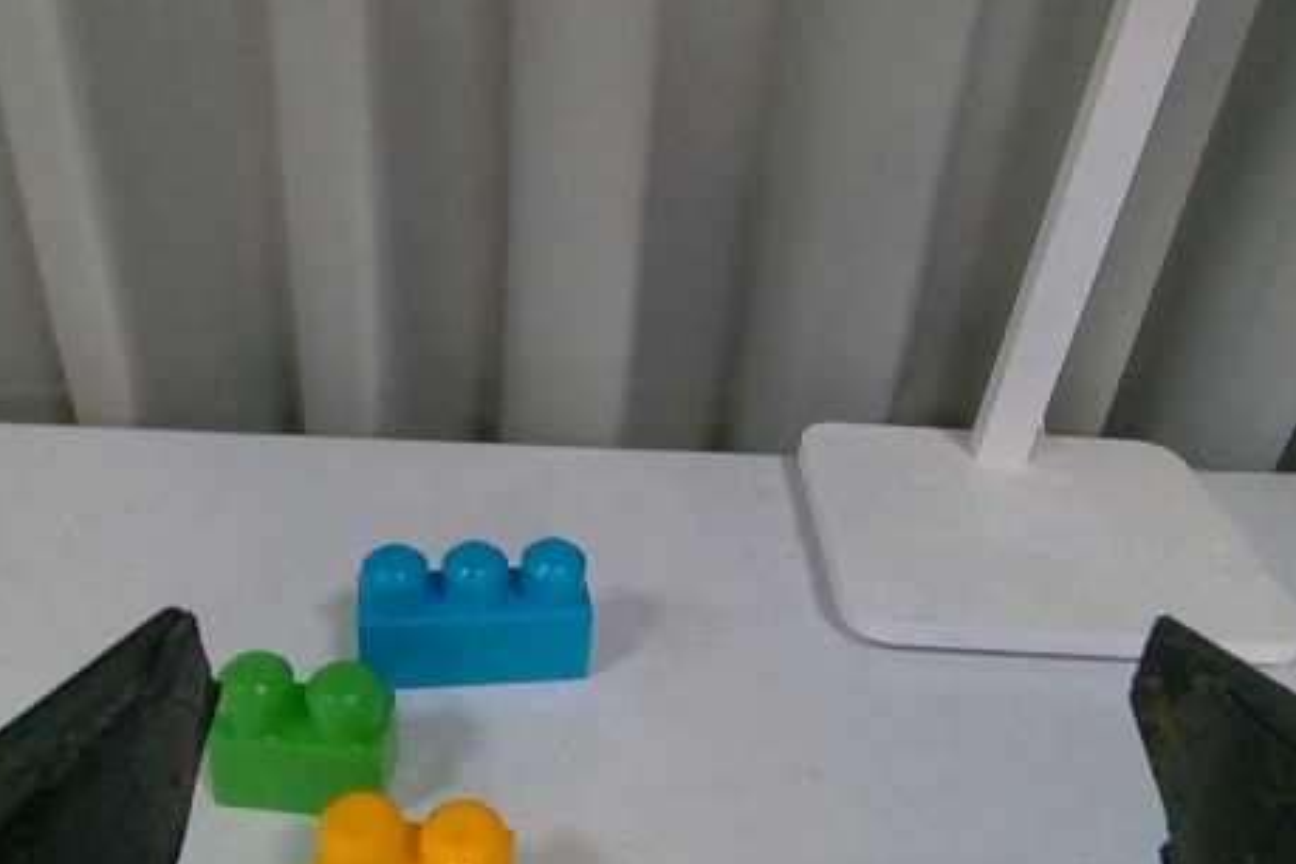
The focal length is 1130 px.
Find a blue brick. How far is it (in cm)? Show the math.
Pixel: (470, 622)
Edges: (360, 619), (592, 607)
Apparent size = sqrt((592 - 360)^2 + (619 - 607)^2) = 232 px
Actual size: about 9.4 cm
Depth = focal length * actual size / apparent size = 1130 * 9.4 / 232 = 45.8 cm
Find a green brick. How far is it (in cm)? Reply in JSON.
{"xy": [292, 746], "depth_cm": 39.8}
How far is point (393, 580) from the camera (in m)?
0.449
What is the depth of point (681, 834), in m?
0.422
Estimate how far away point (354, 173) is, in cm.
60.0
